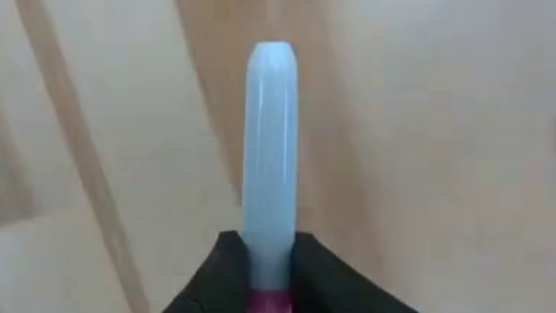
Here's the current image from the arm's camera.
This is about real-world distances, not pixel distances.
Euclidean the spot at (433, 293)–the spot at (524, 227)	1.2 in.
distance from camera to the spot at (524, 227)	5.6 in.
distance between the spot at (47, 204) and the spot at (76, 201)	0.4 in.
